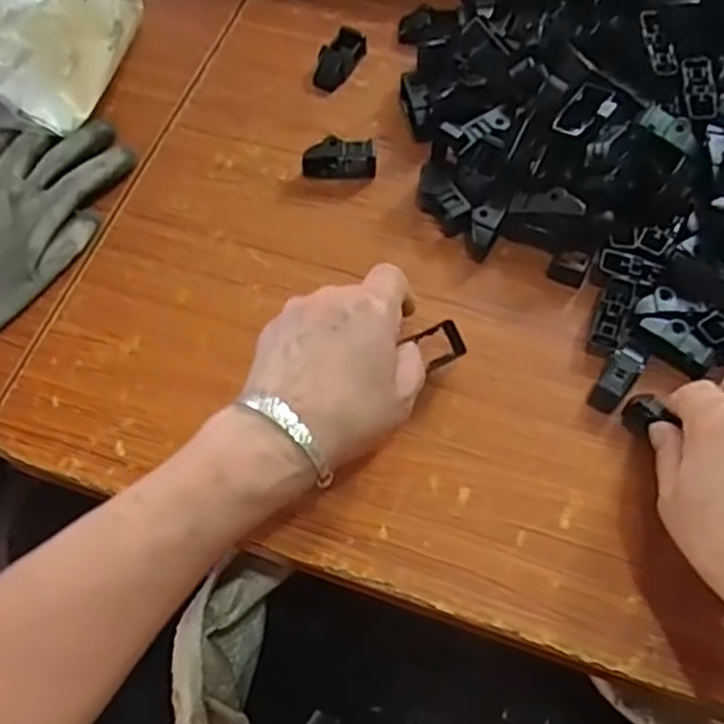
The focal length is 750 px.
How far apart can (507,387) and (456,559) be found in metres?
0.107

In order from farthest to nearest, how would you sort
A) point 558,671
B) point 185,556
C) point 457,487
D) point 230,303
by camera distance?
point 558,671 → point 230,303 → point 457,487 → point 185,556

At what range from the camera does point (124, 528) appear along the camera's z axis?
0.321m

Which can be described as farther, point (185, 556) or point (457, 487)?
point (457, 487)

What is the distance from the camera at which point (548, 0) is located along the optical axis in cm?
55.2

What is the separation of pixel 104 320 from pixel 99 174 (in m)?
0.109

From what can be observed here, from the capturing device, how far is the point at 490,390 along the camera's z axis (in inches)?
17.58

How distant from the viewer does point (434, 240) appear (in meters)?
0.497

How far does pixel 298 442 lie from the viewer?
34.6cm

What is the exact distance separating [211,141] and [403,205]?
14.7 cm

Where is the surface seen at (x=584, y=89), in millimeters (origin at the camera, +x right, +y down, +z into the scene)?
(148, -182, 500)

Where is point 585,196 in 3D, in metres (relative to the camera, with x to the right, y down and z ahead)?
(0.138, -0.102, 0.462)

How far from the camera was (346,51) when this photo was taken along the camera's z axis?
0.560 meters

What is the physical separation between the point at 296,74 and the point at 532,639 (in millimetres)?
426

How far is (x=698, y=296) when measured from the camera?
0.453 meters

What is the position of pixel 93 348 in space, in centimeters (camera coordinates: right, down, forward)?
(-16.7, -0.9, 46.5)

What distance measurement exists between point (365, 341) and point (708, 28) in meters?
0.336

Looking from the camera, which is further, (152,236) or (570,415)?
(152,236)

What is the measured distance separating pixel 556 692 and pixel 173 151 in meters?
0.487

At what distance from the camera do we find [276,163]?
0.529m

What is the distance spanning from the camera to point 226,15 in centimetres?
60.0

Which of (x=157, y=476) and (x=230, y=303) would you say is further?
(x=230, y=303)

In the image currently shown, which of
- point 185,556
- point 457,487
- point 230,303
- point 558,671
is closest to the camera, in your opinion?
point 185,556
